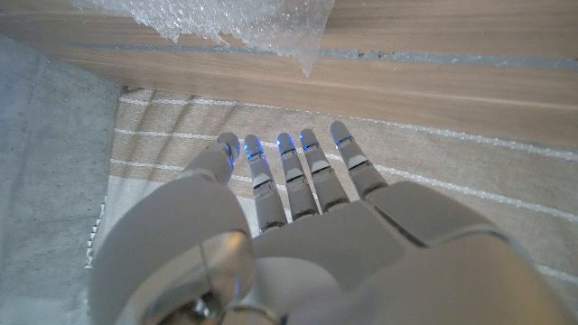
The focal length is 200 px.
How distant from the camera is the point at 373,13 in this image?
19.4 cm

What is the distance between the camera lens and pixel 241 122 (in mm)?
638

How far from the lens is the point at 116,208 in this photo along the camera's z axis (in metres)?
0.80

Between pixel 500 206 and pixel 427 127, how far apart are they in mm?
216

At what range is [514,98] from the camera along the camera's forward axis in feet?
0.92

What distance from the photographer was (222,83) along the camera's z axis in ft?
1.64

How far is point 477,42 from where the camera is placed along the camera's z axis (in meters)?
0.20

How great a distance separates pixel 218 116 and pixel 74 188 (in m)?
0.58

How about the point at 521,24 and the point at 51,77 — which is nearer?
the point at 521,24

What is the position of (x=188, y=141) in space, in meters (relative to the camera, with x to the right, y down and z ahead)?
(-0.335, -0.085, 0.699)

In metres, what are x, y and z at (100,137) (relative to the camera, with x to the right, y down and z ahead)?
(-0.700, -0.106, 0.765)

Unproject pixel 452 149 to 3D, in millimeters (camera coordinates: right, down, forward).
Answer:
(392, -40, 467)

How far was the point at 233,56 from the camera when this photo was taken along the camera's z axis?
0.35 m

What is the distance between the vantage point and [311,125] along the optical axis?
0.57 metres

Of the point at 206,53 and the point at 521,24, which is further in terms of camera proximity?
the point at 206,53

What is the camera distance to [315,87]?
0.40 m

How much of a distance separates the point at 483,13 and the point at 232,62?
1.102ft

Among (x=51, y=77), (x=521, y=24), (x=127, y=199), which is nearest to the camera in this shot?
(x=521, y=24)

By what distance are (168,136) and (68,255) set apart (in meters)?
0.56

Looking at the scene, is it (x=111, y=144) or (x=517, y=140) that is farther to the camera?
(x=111, y=144)

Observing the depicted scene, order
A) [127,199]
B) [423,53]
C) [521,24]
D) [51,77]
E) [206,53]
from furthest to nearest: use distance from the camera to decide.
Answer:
[127,199]
[51,77]
[206,53]
[423,53]
[521,24]

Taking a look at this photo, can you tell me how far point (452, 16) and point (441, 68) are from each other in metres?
0.09

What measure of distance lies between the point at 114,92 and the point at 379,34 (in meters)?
0.95
